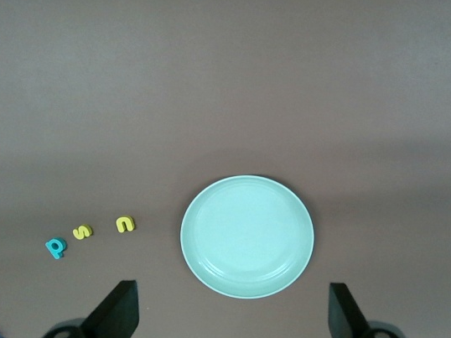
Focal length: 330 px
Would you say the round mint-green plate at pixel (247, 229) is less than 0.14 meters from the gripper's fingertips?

no

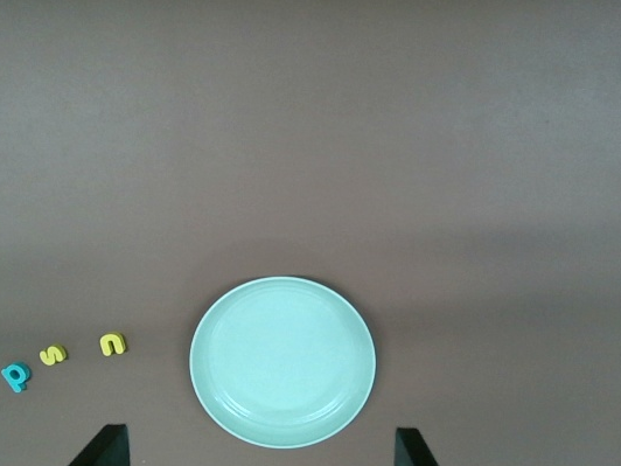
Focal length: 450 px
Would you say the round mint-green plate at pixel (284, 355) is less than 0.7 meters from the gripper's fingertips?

yes

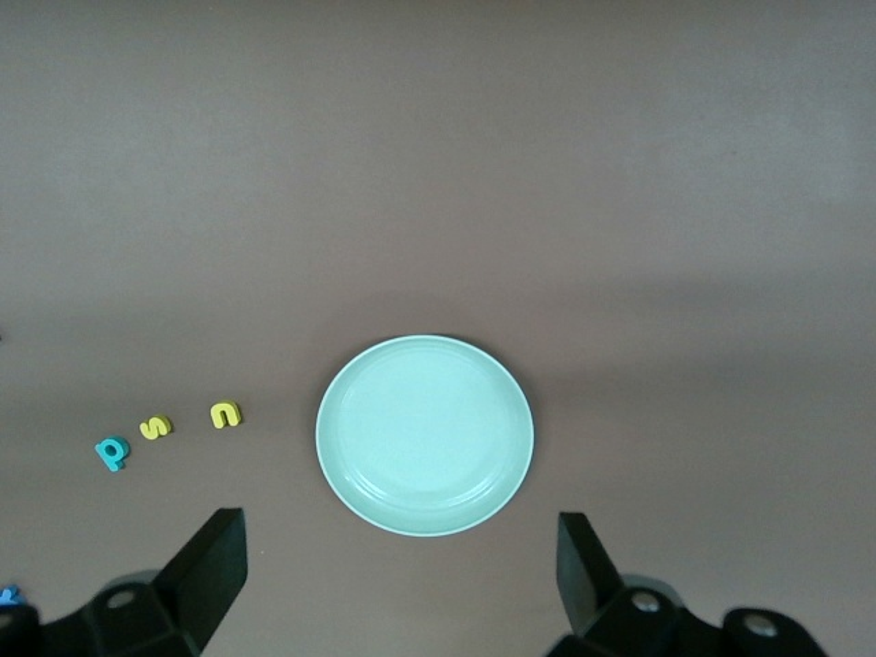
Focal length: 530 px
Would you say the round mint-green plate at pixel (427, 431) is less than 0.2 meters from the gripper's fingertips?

no

